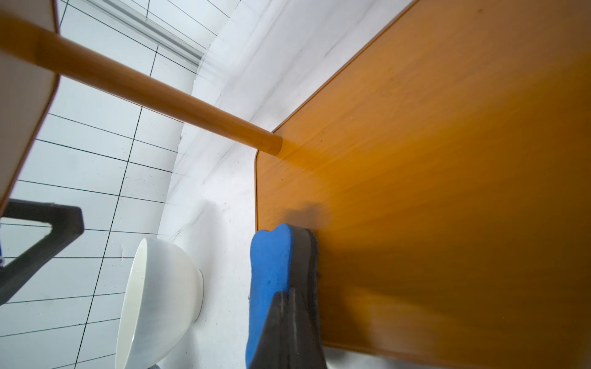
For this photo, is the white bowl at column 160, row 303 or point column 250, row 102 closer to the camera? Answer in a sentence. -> Of the white bowl at column 160, row 303 and point column 250, row 102, the one in front from the camera's view is the white bowl at column 160, row 303.
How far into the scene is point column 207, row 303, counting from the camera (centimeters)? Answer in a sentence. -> The range from the camera to point column 207, row 303 is 22.1 centimeters.
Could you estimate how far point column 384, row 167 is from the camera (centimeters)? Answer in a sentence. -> Looking through the camera, point column 384, row 167 is about 9.6 centimeters away.
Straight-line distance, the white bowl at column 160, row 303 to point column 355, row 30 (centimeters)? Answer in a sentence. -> The white bowl at column 160, row 303 and point column 355, row 30 sit about 25.7 centimeters from each other.
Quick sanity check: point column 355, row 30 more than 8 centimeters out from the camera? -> Yes
